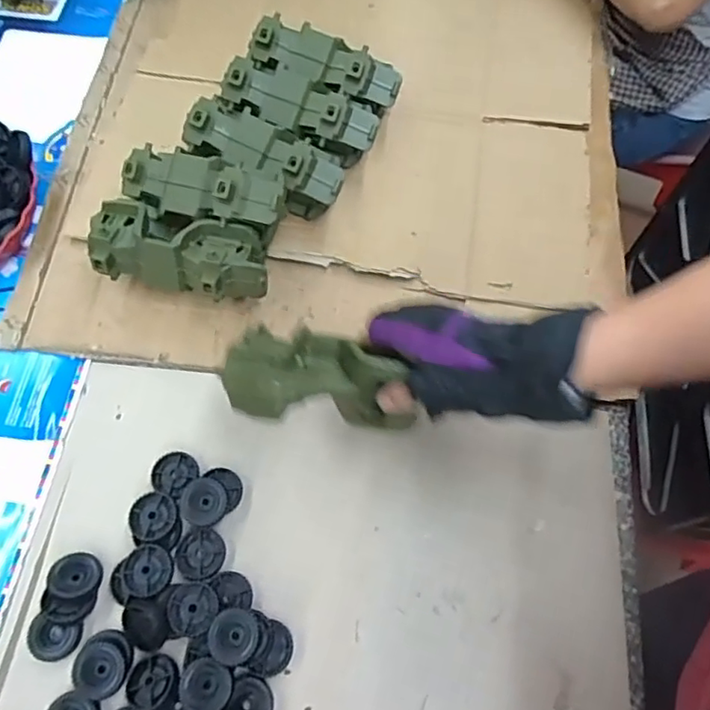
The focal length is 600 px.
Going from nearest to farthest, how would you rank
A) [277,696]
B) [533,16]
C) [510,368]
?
[510,368], [277,696], [533,16]

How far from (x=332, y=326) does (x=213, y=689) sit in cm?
35.9

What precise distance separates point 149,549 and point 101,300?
27.5 centimetres

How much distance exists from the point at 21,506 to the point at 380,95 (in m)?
0.589

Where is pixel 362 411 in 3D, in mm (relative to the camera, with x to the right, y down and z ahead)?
(7, 50, 532)

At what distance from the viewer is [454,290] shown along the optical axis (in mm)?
656

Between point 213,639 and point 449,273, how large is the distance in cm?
42.9

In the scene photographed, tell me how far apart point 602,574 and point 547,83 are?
0.598 meters

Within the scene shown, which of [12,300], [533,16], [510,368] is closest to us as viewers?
[510,368]

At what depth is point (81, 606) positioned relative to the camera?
1.721 feet

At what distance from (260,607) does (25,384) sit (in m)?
0.335

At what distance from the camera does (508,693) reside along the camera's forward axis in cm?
51.6

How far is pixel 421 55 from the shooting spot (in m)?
0.814

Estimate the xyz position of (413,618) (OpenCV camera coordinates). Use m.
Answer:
(0.053, 0.238, 0.539)

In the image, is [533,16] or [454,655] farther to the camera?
[533,16]

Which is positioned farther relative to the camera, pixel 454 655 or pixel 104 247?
pixel 104 247

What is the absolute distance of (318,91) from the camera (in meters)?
0.687

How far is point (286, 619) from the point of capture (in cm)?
53.5

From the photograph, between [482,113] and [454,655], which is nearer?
[454,655]

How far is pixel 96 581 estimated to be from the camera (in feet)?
1.736

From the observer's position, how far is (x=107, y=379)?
0.626m

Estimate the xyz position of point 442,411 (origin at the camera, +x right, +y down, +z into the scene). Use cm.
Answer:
(6.8, 4.4, 46.8)

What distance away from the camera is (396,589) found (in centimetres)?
54.8
